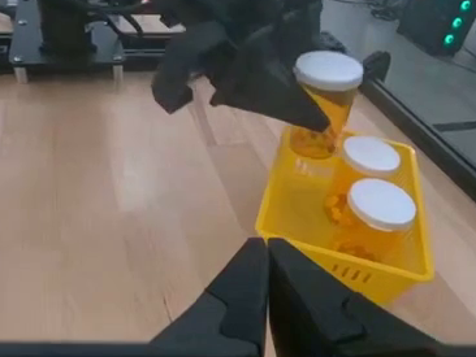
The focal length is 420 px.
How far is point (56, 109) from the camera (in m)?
0.435
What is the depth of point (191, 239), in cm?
32.7
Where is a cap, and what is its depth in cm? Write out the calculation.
Pixel: (373, 159)
Edge pixels: (342, 151), (400, 161)
Span in pixels = √((400 − 342)² + (161 − 151)²) = 59 px
Actual span ≈ 4.4 cm
Distance = focal length × actual span ÷ span in pixels = 420 × 4.4 ÷ 59 = 31.3 cm
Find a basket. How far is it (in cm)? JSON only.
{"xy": [293, 220], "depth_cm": 35.5}
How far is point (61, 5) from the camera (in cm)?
45.2
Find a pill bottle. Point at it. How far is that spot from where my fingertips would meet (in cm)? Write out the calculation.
Where the fingertips would meet: pixel (266, 262), depth ≈ 10.9 cm
Pill bottle: pixel (327, 70), depth ≈ 28.0 cm
Ahead = object depth − fingertip depth = 28.0 − 10.9 = 17.1 cm
Right of the fingertips ≈ 5.8 cm
Down from the fingertips ≈ -10.0 cm
Distance = √(ahead² + right² + down²) = √(17.1² + 5.8² + (-10.0)²) = 20.6 cm
